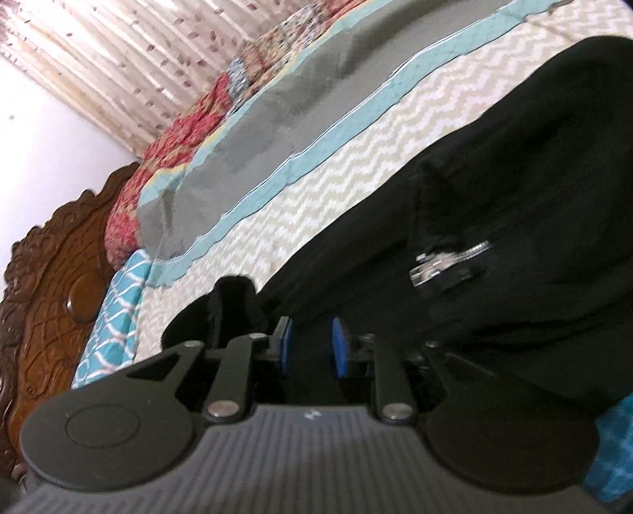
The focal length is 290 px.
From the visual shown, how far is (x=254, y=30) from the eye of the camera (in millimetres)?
1011

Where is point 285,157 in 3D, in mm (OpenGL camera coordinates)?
(-57, 208, -592)

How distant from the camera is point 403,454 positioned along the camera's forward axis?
0.141ft

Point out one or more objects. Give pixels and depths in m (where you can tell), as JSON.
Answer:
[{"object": "pants", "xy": [515, 197]}, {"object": "cover", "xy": [316, 206], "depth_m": 0.401}, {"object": "small silvery label", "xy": [447, 263]}, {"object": "carved wooden headboard", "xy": [52, 277]}]

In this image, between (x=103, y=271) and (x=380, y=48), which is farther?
(x=103, y=271)

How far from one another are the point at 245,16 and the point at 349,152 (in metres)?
1.107

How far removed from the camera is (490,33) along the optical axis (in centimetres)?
28.1

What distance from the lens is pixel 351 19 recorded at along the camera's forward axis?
50.6cm

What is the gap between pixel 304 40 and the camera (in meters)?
0.735

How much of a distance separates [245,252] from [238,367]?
426 mm

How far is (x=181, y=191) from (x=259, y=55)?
1.876ft

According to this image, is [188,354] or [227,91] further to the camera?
[227,91]

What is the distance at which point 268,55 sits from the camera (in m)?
0.869

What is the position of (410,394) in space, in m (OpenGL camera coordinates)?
(0.023, -0.032, -0.062)

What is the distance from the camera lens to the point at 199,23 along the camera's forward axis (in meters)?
0.944

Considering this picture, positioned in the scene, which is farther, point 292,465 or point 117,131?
point 117,131

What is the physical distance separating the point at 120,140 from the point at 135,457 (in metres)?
1.847

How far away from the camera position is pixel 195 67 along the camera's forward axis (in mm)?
1125
